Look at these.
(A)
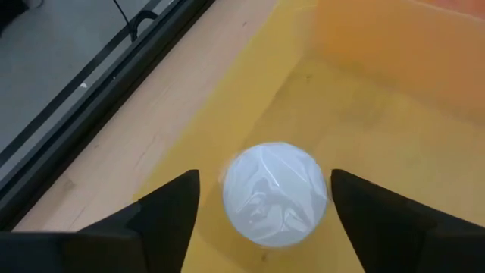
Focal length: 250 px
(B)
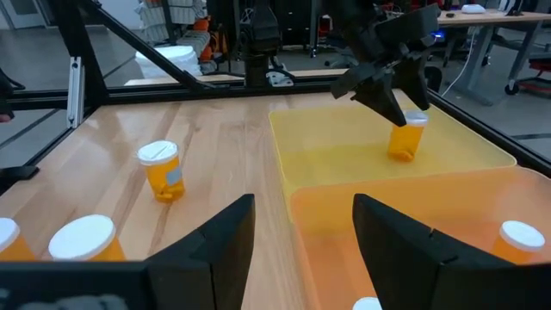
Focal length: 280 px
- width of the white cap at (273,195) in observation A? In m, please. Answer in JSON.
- {"estimate_m": 0.043}
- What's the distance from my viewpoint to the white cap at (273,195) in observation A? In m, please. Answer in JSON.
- {"estimate_m": 0.101}
